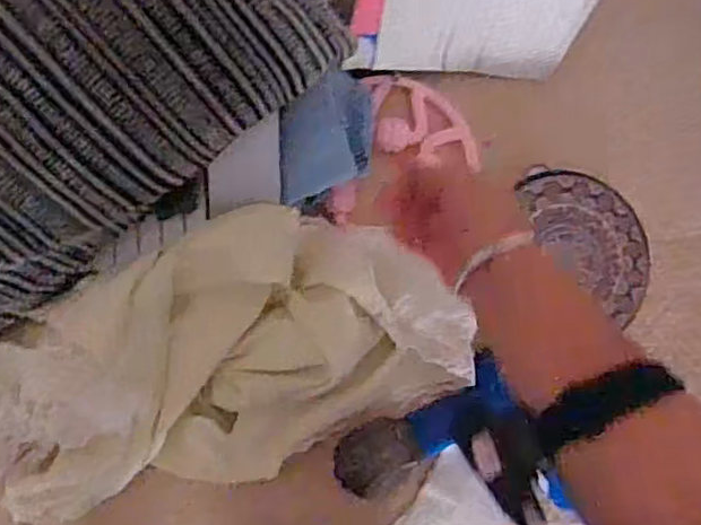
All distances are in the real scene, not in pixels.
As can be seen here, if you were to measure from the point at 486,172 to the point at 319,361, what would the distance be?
0.286 meters

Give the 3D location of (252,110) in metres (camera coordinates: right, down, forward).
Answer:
(-0.083, -0.129, 0.585)

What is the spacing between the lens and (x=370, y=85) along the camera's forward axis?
0.757m

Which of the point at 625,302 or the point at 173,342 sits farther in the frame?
the point at 625,302

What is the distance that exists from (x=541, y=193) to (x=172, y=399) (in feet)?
1.467

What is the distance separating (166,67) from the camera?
52.9 cm

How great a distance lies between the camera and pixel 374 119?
76.0cm

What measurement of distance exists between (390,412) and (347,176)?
0.254 m

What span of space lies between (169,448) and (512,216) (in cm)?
44.4

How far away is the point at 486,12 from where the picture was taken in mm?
743

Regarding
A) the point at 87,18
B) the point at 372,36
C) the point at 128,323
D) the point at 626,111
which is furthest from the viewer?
the point at 626,111

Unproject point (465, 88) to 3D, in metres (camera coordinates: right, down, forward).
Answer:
(0.128, -0.197, 0.804)

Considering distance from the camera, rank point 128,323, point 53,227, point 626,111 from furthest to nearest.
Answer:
point 626,111 → point 128,323 → point 53,227

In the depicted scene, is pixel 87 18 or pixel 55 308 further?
pixel 55 308

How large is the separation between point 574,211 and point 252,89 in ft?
1.288

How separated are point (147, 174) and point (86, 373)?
0.200m

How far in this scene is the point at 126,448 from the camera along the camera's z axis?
2.230ft

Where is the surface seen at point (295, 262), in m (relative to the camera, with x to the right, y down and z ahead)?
(-0.058, 0.000, 0.727)

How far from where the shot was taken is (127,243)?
661mm

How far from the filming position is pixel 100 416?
0.647 m

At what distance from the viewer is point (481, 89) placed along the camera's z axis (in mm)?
811

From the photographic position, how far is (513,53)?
787 millimetres
